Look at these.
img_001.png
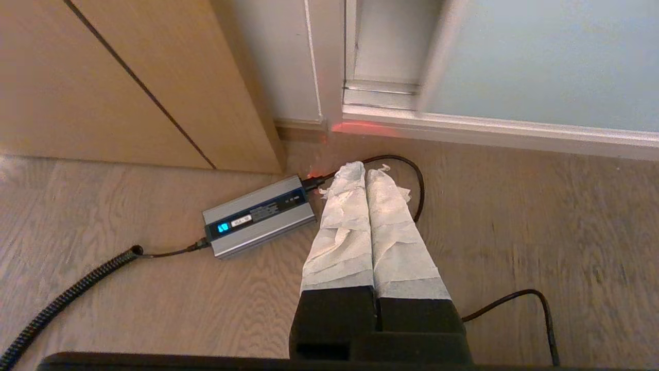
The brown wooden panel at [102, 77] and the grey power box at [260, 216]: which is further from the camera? grey power box
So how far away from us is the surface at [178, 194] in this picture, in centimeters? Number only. 78.5
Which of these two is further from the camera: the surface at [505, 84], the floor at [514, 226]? floor at [514, 226]
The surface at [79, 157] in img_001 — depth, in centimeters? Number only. 78.4
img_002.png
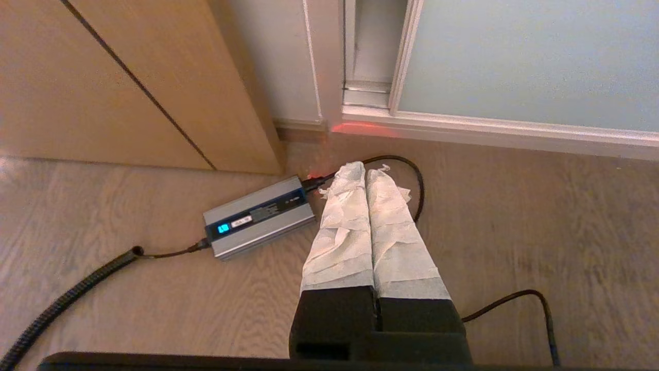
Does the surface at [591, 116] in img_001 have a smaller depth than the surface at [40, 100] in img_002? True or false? false
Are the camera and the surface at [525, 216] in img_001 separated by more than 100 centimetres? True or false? false
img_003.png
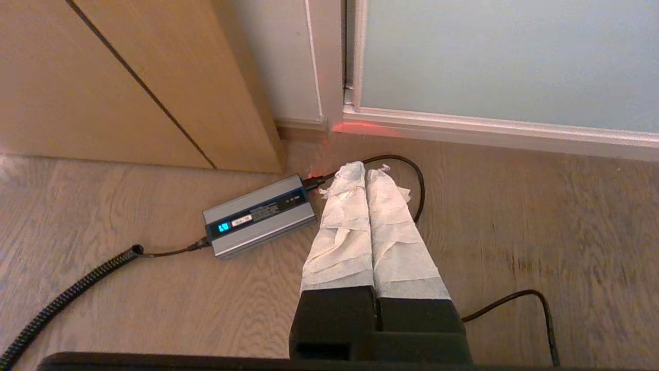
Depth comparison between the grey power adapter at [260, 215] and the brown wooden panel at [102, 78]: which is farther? grey power adapter
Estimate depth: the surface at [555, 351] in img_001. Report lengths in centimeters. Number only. 64.3
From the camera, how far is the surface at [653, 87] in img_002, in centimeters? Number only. 60.0
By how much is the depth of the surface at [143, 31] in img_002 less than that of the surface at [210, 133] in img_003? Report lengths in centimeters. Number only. 22.4
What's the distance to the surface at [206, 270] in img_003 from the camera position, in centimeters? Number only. 72.3
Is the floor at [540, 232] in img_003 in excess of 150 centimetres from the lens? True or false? false
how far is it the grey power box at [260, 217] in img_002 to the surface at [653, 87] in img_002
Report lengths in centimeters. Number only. 77.8
